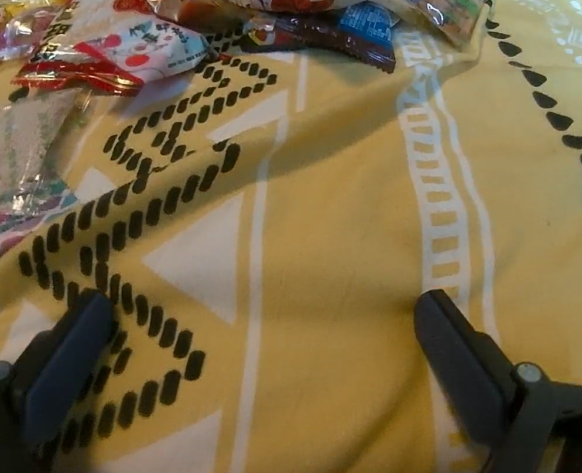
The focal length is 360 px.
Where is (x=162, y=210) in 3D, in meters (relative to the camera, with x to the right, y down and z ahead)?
(-0.042, -0.008, 0.113)

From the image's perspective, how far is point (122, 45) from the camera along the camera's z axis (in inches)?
5.49

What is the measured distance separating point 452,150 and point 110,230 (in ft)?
0.44

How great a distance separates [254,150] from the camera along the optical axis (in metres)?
0.12

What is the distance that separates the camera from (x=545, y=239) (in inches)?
4.35

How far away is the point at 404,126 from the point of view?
0.467 ft

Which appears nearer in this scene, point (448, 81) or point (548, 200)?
point (548, 200)

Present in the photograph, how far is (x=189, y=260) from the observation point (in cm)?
10.4

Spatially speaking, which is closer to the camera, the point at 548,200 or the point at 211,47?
the point at 548,200

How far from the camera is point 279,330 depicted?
9.3cm

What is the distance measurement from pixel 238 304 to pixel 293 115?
7.7 cm

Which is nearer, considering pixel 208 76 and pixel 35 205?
pixel 35 205

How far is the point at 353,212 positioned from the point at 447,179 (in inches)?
1.69

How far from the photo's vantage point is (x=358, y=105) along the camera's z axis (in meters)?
0.15

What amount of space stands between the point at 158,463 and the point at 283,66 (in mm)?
172

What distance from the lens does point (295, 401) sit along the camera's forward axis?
0.08 metres

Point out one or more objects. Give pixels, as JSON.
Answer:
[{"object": "clear silvery packet", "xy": [10, 147]}]

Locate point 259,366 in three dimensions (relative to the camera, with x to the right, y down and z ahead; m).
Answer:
(-0.007, 0.033, 0.087)
